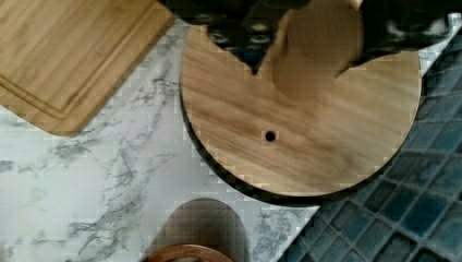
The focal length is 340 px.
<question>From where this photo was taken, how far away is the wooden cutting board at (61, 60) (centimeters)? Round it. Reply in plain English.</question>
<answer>The wooden cutting board at (61, 60) lies at roughly 33 cm from the camera.</answer>
